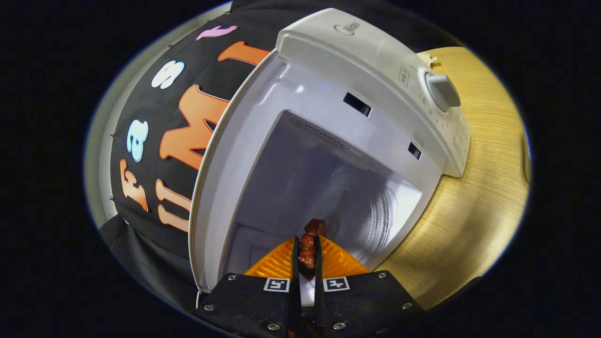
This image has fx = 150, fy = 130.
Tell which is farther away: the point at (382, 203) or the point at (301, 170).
Farther: the point at (301, 170)
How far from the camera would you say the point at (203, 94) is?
That's 40.0 cm.
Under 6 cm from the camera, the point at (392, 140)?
No
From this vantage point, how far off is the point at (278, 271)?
It's roughly 8.0 cm from the lens.
